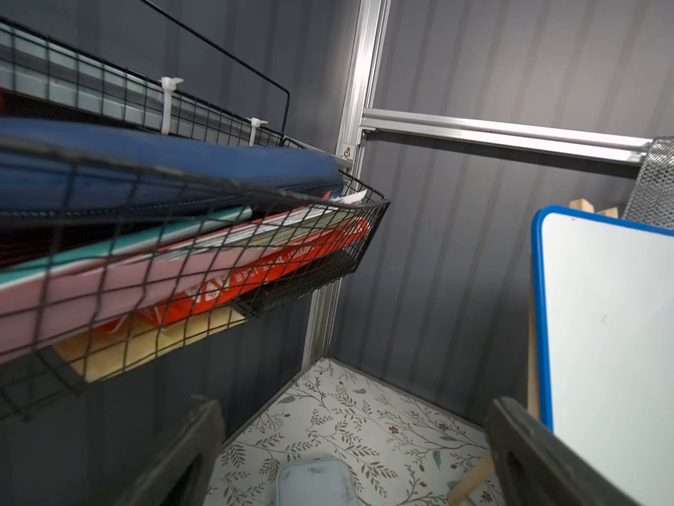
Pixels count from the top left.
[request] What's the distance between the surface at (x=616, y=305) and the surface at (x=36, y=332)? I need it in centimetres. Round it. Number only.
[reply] 33
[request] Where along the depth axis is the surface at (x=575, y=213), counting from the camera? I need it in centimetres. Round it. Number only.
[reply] 21
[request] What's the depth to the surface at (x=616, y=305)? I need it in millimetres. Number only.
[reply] 210
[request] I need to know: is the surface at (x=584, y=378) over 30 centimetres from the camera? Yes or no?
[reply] no
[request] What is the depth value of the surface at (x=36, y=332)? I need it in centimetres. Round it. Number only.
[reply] 9
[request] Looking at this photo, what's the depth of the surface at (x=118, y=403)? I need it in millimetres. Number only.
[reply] 281
